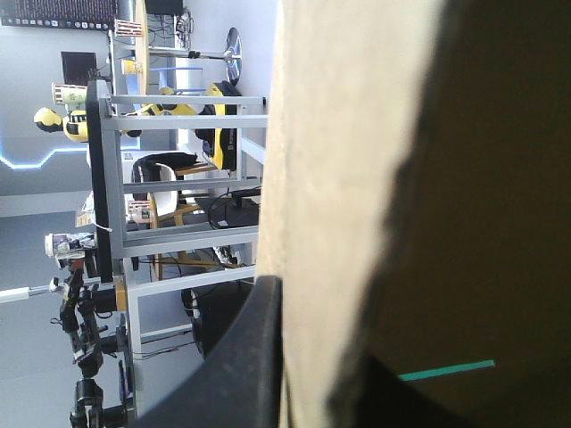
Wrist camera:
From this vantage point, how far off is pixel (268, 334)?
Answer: 0.09 metres
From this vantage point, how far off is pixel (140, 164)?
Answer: 4.98 metres
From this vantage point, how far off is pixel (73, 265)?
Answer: 2.07 metres
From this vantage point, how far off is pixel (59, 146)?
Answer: 5.99 metres
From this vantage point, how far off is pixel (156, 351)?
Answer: 2.91 metres
